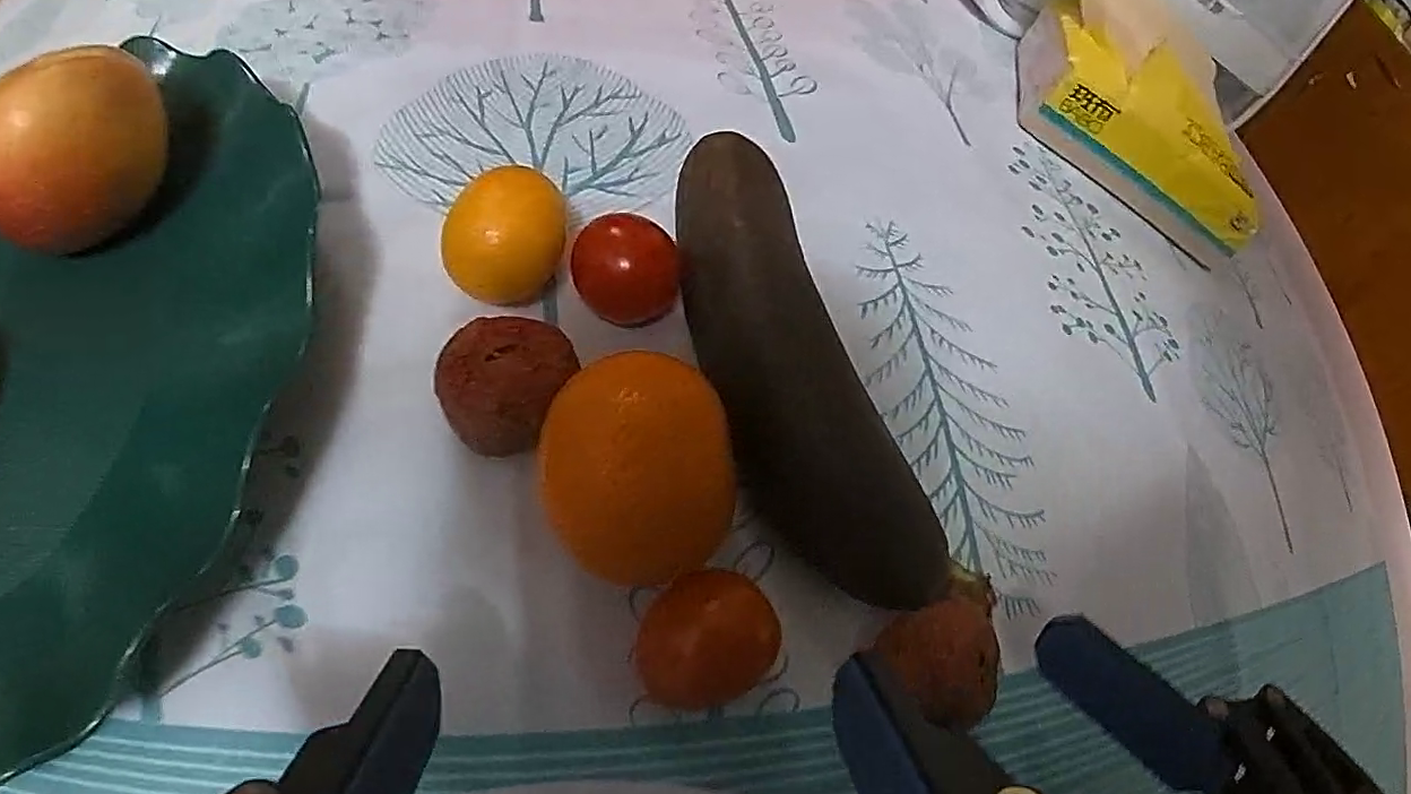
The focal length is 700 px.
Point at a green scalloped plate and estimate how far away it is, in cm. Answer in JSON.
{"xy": [102, 442], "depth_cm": 13.7}
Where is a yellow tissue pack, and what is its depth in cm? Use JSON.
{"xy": [1140, 136], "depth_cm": 22.6}
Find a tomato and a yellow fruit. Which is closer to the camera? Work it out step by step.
Tomato: pixel (708, 638), depth ≈ 13.1 cm
Yellow fruit: pixel (503, 234), depth ≈ 15.3 cm
Comparison: 13.1 < 15.3
Answer: tomato
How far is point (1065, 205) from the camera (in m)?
0.244
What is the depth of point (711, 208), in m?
0.165
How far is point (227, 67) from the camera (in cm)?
15.8
